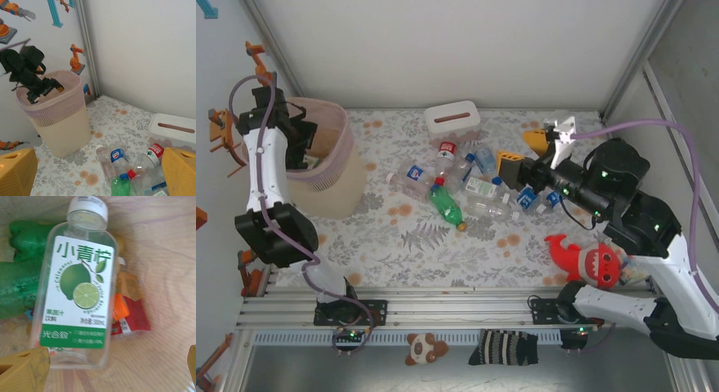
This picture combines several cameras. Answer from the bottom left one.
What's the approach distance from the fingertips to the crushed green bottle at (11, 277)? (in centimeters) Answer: 9.0
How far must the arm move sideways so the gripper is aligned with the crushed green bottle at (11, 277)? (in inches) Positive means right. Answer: -4.5
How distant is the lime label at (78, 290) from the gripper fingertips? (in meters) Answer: 0.065
